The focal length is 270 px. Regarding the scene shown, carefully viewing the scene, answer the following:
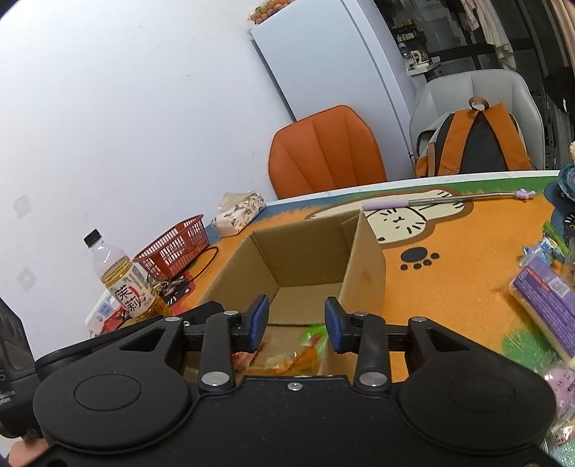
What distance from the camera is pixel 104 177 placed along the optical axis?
2.073ft

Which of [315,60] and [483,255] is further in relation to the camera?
[315,60]

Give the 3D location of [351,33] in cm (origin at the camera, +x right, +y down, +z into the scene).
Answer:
(21.9, -78.6, 80.5)

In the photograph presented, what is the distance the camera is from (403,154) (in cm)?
101.8

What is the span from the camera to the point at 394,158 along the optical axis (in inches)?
41.28

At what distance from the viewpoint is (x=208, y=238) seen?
2.280ft

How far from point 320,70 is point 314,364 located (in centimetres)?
113.4

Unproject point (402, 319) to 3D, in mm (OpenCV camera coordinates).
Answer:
(111, 84, 251)

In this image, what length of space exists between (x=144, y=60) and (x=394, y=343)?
1.050 metres

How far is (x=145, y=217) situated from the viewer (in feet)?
2.418

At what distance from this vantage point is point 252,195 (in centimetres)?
71.0

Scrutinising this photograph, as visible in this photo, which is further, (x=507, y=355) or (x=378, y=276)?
(x=378, y=276)

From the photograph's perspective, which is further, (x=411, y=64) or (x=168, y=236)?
(x=411, y=64)

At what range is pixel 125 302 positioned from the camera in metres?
0.352

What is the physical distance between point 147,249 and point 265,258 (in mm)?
468

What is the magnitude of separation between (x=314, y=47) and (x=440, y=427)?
1202mm

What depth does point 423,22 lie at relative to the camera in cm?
195.7

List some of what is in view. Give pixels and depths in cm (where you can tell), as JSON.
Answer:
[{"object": "purple packet", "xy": [546, 305]}, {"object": "orange-wrapped snack", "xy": [288, 356]}, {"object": "orange mat", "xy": [467, 259], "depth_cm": 26.9}]
